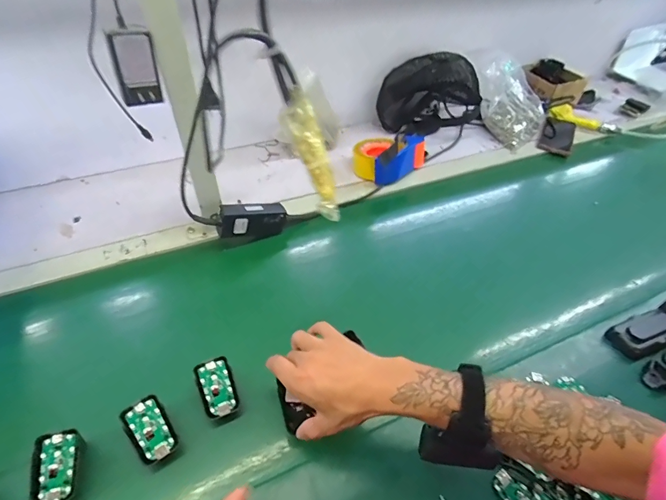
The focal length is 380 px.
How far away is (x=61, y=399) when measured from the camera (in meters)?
0.543

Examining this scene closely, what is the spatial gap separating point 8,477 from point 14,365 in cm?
15.2

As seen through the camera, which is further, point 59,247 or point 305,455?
point 59,247

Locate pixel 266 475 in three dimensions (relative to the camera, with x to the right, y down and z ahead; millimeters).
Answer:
(-75, 254, 428)

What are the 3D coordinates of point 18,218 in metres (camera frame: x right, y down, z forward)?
(-0.573, -0.058, 0.692)

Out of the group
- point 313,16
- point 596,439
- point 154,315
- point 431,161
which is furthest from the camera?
point 431,161

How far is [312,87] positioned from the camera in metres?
0.824

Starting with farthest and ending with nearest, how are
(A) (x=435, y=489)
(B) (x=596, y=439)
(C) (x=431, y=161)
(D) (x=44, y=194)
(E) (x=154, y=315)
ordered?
(C) (x=431, y=161)
(D) (x=44, y=194)
(E) (x=154, y=315)
(A) (x=435, y=489)
(B) (x=596, y=439)

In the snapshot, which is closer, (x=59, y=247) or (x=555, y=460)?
(x=555, y=460)

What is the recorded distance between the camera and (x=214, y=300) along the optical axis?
68.4 cm

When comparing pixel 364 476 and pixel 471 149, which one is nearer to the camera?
pixel 364 476

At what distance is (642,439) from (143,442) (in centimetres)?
47.7

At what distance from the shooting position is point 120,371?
1.966ft

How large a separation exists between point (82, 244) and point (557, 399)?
0.723 meters

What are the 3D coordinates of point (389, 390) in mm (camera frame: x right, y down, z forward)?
(53, 133, 360)

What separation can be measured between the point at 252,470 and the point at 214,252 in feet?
1.212

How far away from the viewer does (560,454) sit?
0.314m

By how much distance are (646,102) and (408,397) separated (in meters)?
1.381

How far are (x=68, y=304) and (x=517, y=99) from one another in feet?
3.453

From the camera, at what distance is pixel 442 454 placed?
1.226 ft

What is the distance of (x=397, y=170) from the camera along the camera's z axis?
2.549 feet

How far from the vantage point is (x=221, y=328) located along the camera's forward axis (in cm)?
68.7

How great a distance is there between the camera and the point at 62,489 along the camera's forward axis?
0.394m
